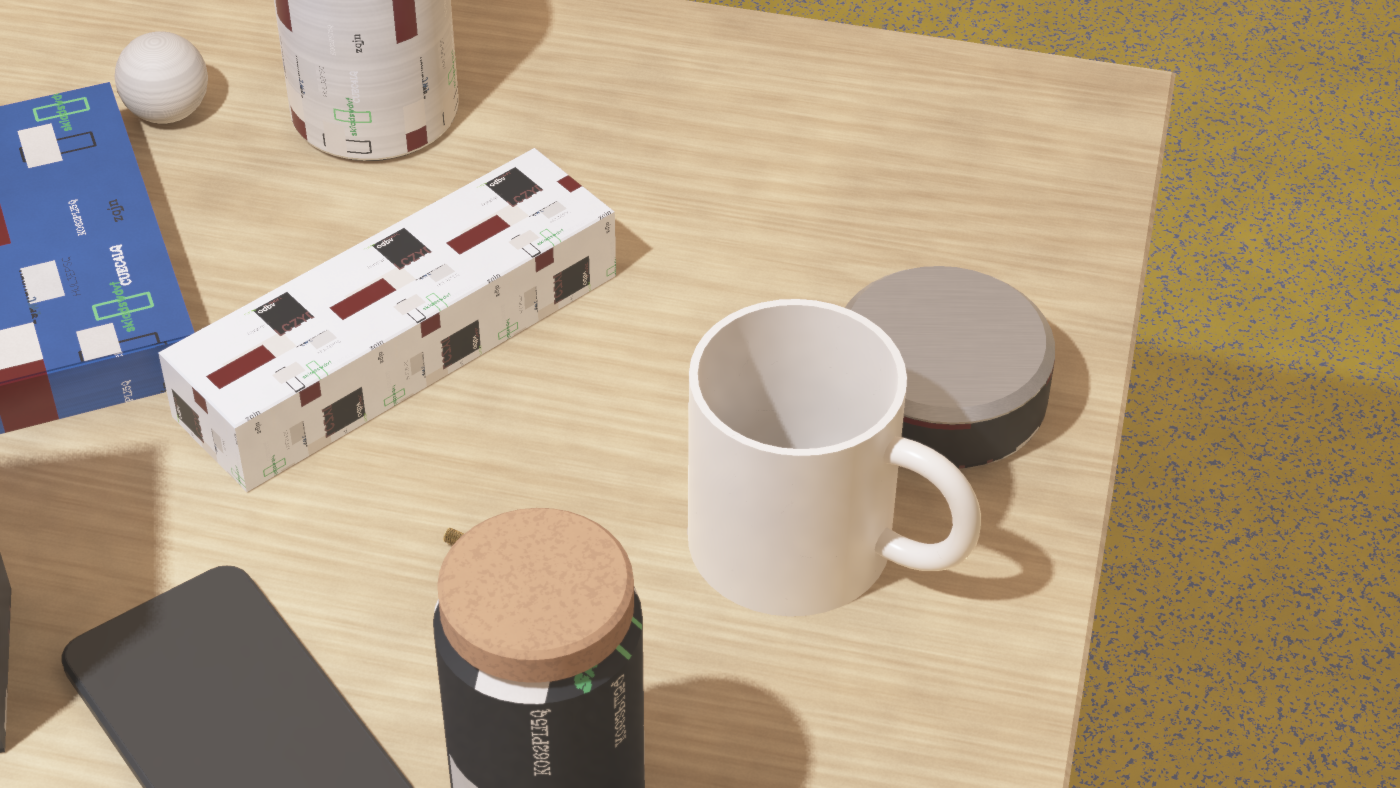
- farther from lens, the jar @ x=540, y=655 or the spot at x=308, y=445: the spot at x=308, y=445
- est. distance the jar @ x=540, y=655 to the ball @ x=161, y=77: 43 cm
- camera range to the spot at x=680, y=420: 97 cm
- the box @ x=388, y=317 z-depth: 95 cm
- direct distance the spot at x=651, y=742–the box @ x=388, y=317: 20 cm
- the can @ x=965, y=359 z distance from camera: 94 cm
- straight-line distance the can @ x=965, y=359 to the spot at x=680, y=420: 11 cm
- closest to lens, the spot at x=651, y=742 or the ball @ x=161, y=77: the spot at x=651, y=742
